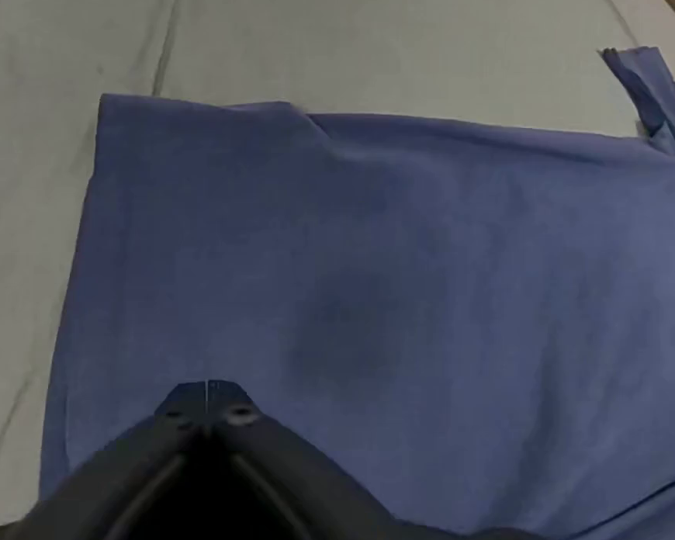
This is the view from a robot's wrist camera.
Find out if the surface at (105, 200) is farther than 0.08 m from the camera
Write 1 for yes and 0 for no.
1
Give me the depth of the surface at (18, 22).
roughly 0.196 m
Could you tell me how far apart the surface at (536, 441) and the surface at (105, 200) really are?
roughly 0.232 m
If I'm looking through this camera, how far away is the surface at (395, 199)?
roughly 0.211 m
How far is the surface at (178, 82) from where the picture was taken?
roughly 0.209 m
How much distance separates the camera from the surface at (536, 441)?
roughly 0.196 m
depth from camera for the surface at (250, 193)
roughly 0.196 m
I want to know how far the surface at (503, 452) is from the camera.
roughly 0.190 m
